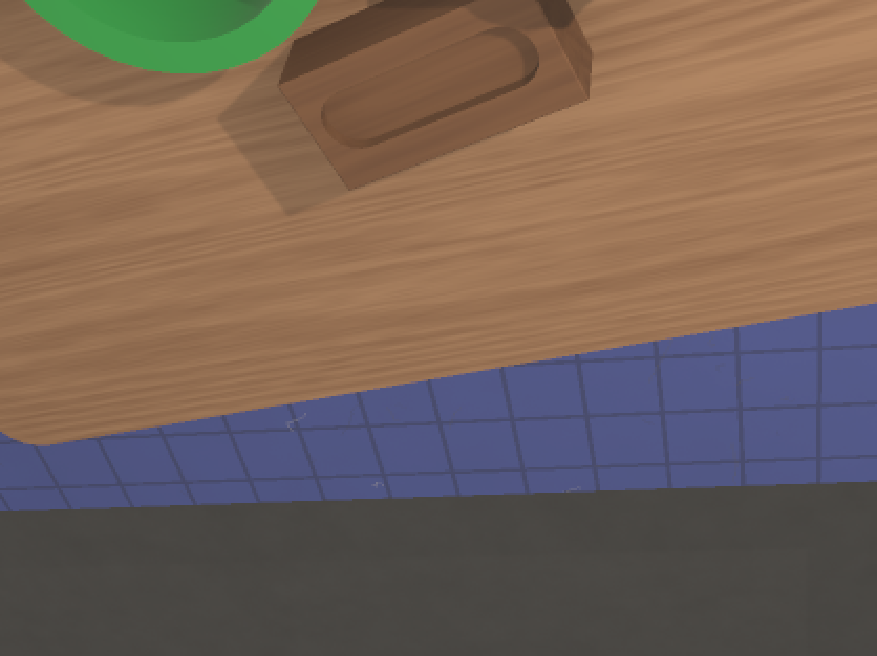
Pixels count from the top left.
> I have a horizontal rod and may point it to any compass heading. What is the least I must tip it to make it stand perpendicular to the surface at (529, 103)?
90 degrees.
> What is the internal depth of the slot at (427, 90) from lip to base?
4 millimeters.
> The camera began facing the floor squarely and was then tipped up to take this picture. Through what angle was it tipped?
43 degrees.
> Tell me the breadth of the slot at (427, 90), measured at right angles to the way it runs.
20 millimeters.
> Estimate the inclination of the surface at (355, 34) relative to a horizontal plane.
90 degrees.
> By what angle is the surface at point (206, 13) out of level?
90 degrees.
